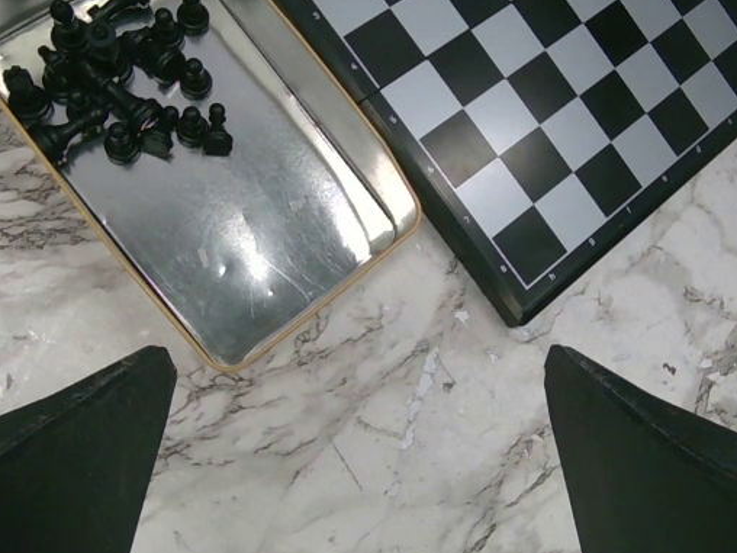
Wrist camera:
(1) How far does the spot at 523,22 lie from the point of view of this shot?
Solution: 34.6 cm
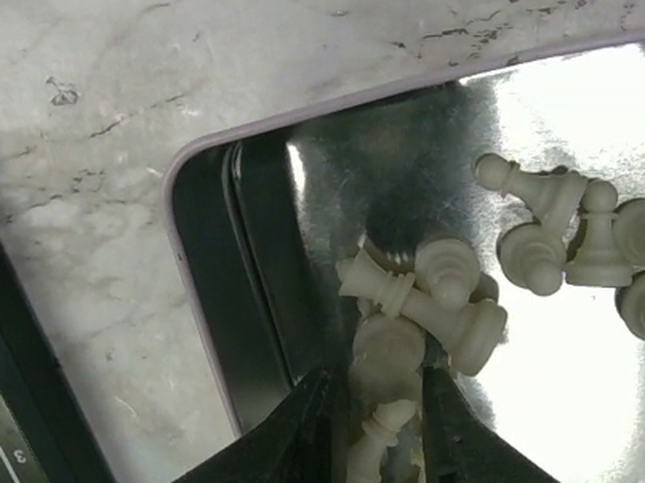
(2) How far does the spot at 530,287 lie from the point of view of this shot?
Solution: 15.9 cm
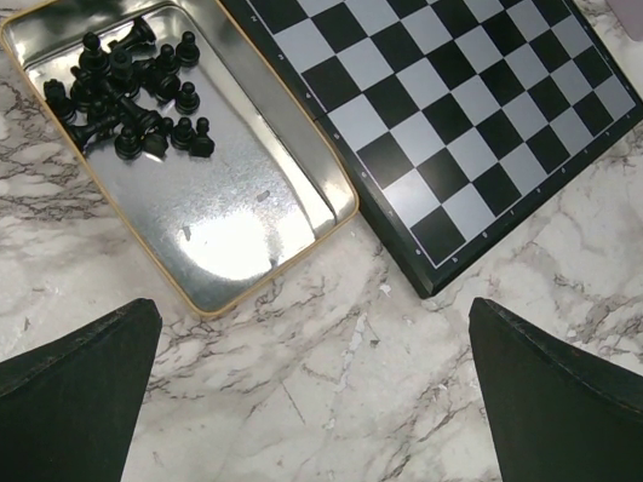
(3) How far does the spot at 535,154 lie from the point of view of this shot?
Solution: 39.9 cm
